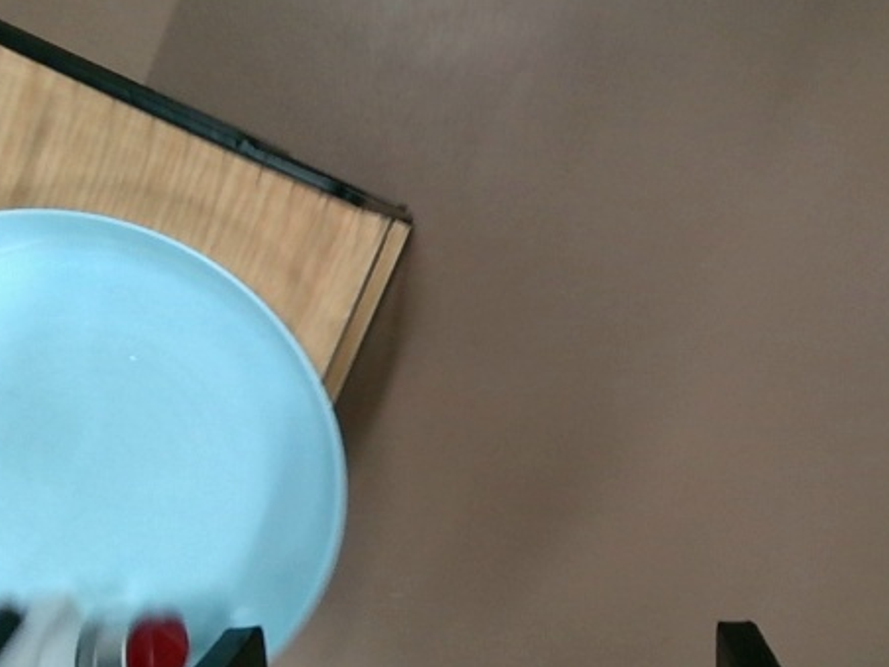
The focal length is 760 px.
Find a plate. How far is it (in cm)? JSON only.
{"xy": [124, 435], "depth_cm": 27.3}
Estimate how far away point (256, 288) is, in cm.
26.9
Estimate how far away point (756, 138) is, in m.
0.443
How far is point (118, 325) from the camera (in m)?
0.264
